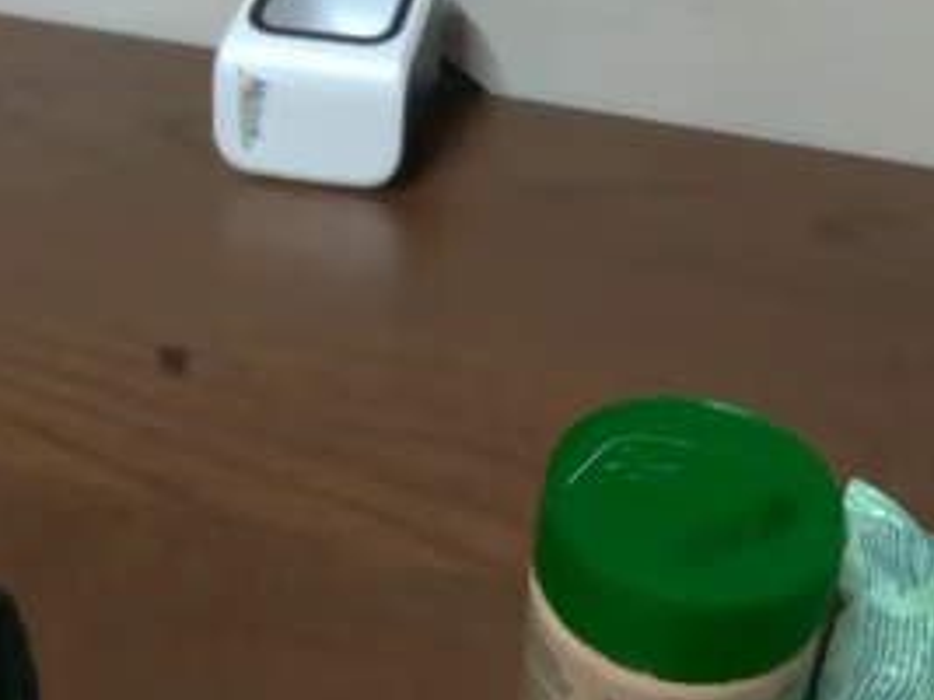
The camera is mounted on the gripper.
Camera depth of the green lid relative to the small white cube scanner: closer.
If the small white cube scanner were picked up and set down at the green lid, it would have traveled across the image to the right.
In image terms, the vertical direction the green lid must move to reach the small white cube scanner is up.
